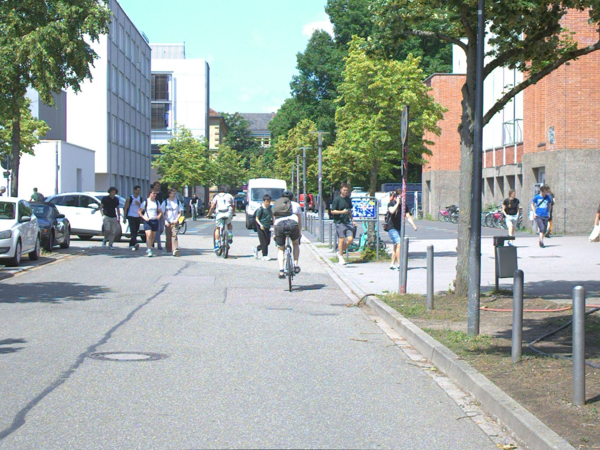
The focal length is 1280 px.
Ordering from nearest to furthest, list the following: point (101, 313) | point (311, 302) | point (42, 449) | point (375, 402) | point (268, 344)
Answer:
point (42, 449) → point (375, 402) → point (268, 344) → point (101, 313) → point (311, 302)

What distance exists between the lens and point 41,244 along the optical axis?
28.2 m

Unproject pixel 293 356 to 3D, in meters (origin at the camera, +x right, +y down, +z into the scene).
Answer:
(-0.07, 1.28, 12.62)

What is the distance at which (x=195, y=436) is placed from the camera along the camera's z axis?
327 inches

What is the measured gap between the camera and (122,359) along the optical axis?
12307 mm

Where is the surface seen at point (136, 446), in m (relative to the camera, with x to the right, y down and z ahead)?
(-1.02, 1.37, 8.02)

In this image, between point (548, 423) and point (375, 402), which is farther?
point (375, 402)

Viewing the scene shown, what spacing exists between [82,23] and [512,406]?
77.4 ft

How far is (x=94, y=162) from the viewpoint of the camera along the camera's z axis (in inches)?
3119

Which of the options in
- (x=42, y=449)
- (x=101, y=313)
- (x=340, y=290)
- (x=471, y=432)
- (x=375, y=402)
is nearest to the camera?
(x=42, y=449)

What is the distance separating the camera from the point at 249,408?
942cm

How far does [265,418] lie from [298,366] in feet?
9.04

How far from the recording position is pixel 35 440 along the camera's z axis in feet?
26.4

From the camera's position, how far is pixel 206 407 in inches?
370

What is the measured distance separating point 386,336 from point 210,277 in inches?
413

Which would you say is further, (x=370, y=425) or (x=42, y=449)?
(x=370, y=425)

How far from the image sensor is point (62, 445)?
801 cm

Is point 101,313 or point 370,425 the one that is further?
point 101,313

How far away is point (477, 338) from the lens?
1277 centimetres

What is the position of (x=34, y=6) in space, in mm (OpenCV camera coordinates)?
(-6303, -5158, 30416)

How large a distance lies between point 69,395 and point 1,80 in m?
21.8

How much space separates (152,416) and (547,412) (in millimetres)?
2725

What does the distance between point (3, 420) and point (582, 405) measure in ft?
12.9
